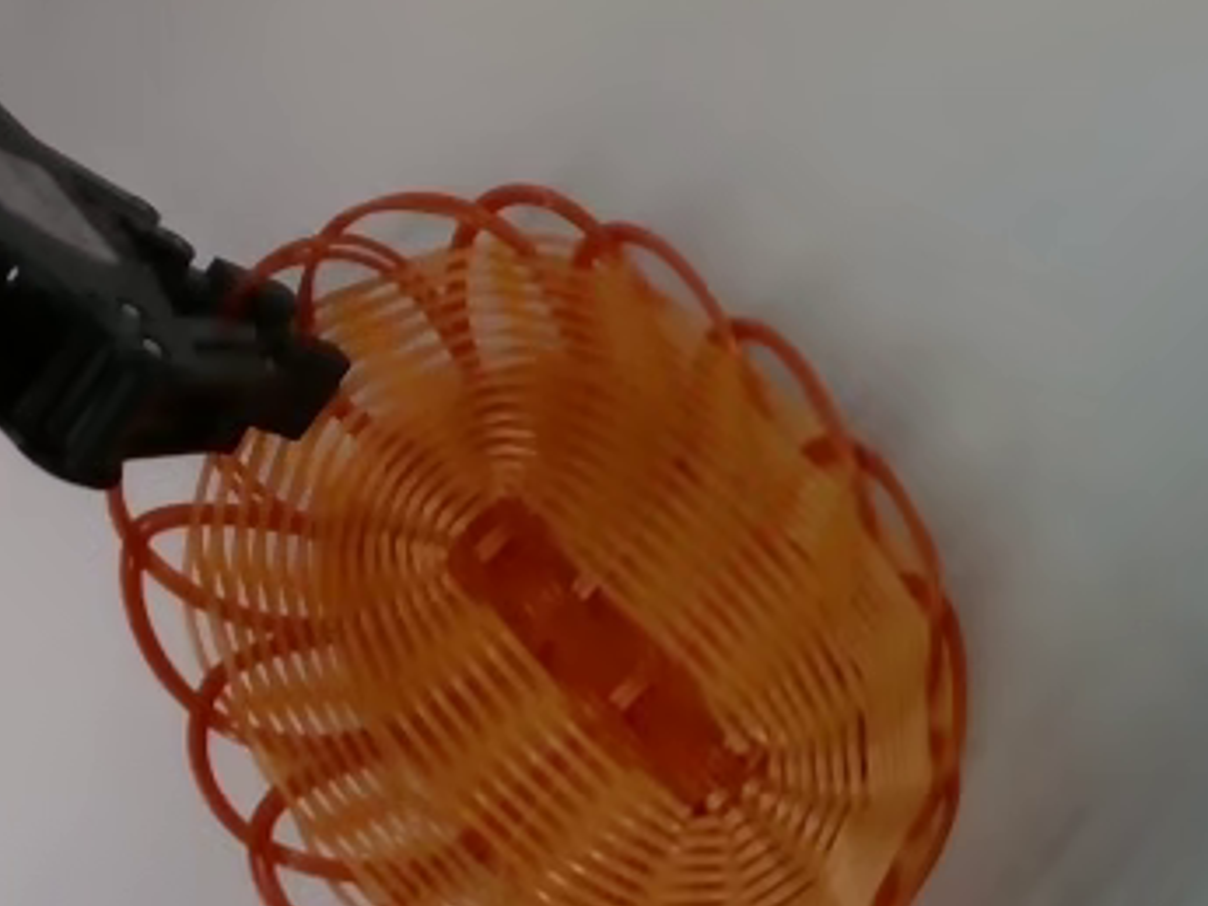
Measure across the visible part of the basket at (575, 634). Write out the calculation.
Real span ~ 12.5 cm
Opposite edges: (220, 817), (865, 449)
Span in the image = sqrt((865 - 220)**2 + (817 - 449)**2) = 743 px
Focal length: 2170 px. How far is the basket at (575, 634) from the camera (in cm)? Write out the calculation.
Distance from the camera = focal length * real span / span in the image = 2170 * 12.5 / 743 = 36.5 cm
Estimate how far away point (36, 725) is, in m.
0.39
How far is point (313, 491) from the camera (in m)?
0.34
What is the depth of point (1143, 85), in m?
0.36
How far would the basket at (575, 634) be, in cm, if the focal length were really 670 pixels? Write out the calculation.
Distance from the camera = focal length * real span / span in the image = 670 * 12.5 / 743 = 11.3 cm
